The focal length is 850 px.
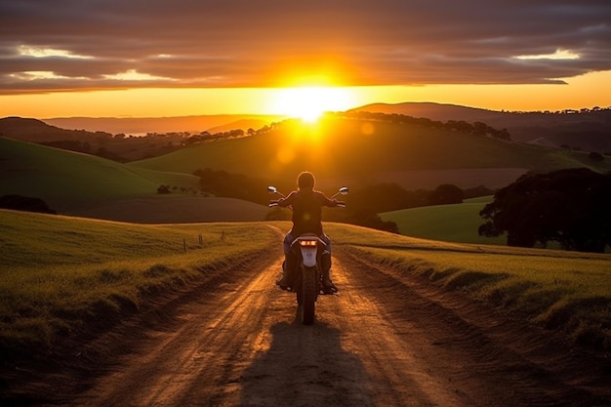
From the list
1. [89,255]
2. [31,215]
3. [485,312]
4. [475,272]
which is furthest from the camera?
[31,215]

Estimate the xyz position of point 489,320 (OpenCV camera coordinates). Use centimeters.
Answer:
(335, 213, 1542)

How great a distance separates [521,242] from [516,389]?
63.7 metres

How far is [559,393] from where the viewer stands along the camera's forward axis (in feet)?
32.6

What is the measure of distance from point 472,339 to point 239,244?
33.4 m

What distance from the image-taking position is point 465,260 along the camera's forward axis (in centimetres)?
3200

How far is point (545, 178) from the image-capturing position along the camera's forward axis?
7412 cm

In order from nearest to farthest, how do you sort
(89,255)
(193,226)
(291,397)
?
(291,397) < (89,255) < (193,226)

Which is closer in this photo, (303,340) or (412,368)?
(412,368)

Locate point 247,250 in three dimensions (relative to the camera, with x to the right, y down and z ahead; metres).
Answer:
(-2.74, 2.21, 39.94)

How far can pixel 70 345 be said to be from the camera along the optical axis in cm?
1282

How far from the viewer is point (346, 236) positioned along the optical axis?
196ft

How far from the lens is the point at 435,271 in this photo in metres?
24.6

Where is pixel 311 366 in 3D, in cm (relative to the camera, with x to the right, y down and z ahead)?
(9, 219, 1138)

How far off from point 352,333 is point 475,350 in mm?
2273

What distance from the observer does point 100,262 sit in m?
29.4

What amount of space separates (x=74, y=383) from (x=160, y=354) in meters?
1.94

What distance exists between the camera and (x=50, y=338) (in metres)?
12.7

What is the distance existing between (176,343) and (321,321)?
3.28 meters

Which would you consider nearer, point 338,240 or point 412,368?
point 412,368

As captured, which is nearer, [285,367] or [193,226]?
[285,367]

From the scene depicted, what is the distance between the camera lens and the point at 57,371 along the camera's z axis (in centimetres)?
1129

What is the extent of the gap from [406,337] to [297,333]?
184 centimetres
